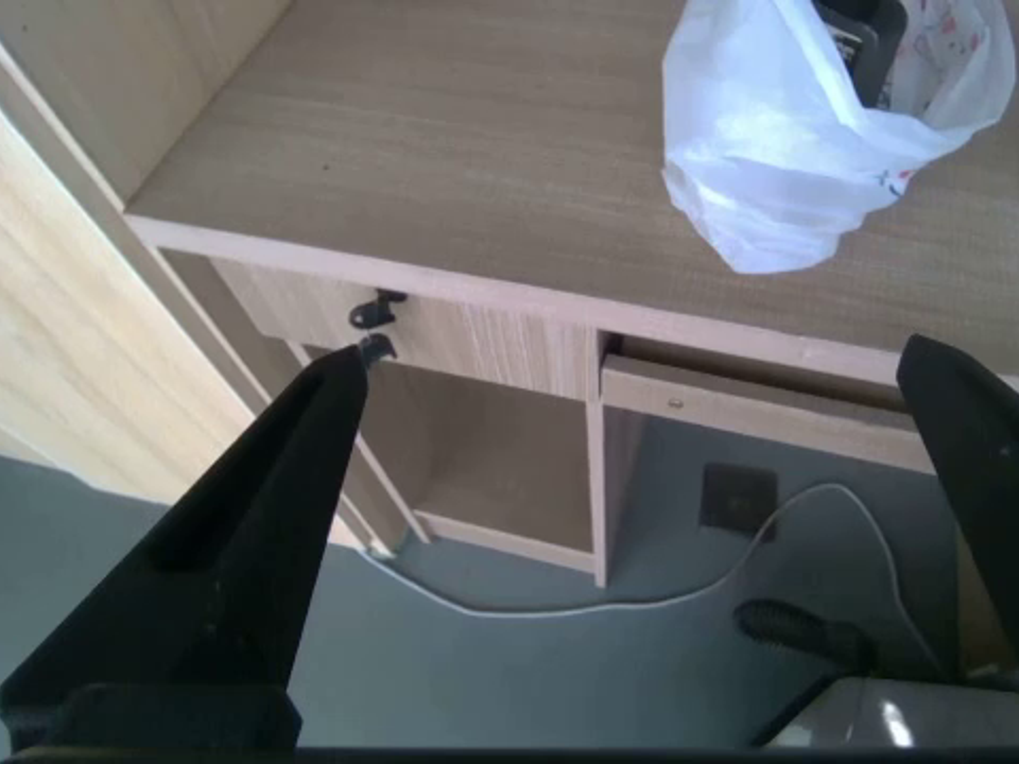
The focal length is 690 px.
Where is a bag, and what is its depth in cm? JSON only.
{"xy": [799, 128], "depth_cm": 31.7}
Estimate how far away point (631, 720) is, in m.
0.926
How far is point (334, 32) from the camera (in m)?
0.544
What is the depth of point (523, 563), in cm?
103.8
